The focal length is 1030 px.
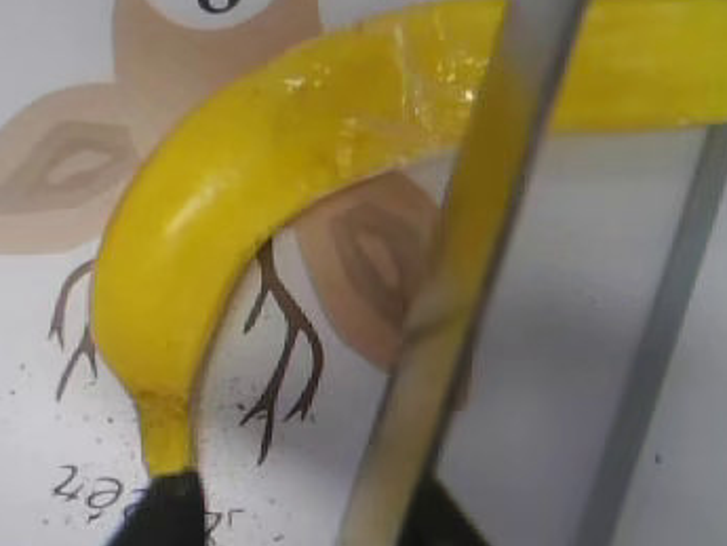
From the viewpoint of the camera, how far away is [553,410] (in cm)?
26.3

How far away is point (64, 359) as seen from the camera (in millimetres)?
255

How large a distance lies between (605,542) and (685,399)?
4.2 cm

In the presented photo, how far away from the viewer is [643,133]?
0.867 ft

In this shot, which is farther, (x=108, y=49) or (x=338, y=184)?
(x=108, y=49)

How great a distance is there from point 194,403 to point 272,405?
2.0cm

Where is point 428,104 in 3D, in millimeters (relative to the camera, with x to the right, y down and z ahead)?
(14, -37, 231)

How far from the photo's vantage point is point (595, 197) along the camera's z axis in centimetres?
26.3

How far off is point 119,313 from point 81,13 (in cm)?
8.0

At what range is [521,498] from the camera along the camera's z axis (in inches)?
10.34

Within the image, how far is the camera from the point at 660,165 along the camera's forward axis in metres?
0.265

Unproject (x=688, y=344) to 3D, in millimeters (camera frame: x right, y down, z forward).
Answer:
(81, 18, 271)

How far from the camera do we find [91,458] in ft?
0.839

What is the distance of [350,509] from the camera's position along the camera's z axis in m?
0.259

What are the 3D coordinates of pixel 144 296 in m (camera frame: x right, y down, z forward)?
(-0.049, 0.005, 0.228)

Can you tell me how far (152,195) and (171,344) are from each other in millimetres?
35

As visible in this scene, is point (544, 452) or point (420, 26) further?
point (544, 452)

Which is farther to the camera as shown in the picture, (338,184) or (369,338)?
(369,338)

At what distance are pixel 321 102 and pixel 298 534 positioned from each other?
108mm

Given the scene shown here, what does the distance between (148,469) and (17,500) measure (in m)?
0.038

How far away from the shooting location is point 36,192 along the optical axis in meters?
0.255
